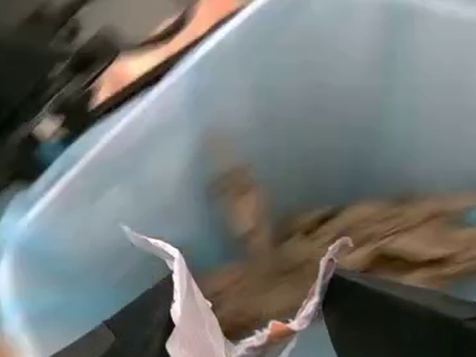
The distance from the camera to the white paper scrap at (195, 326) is 9 centimeters.
